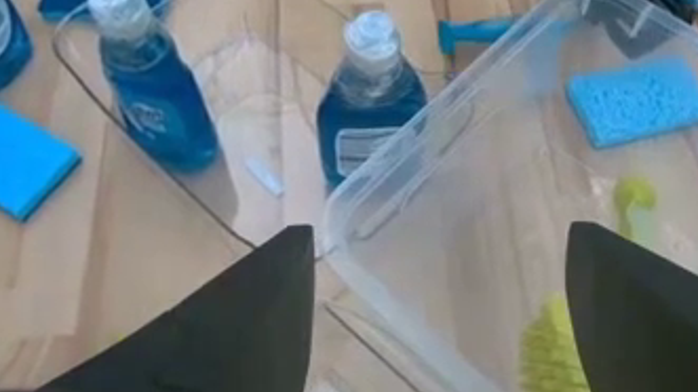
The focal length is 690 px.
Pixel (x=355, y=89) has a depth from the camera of 0.397 m.
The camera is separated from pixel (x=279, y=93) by 0.558 m.
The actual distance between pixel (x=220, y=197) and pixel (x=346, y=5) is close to 0.213 m.
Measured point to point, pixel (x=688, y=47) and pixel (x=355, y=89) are 0.201 m apart.
